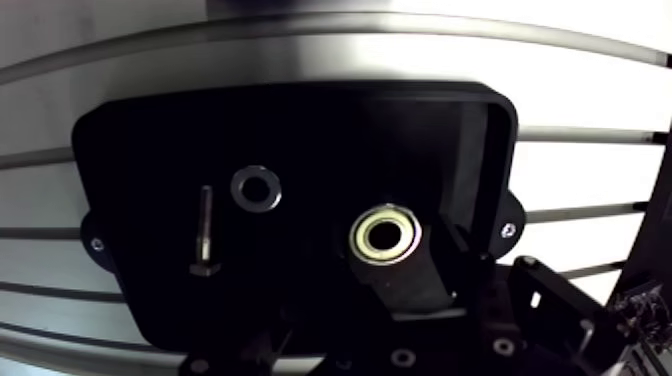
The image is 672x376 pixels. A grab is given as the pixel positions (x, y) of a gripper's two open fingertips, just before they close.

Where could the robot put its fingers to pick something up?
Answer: [[203, 278], [206, 167]]

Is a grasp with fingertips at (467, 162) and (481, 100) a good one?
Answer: No

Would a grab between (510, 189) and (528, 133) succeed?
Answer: No

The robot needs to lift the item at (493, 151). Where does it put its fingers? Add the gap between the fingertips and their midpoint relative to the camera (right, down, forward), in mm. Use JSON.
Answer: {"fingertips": [[455, 131], [529, 97]], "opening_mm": 41, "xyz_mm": [77, -35, 157]}

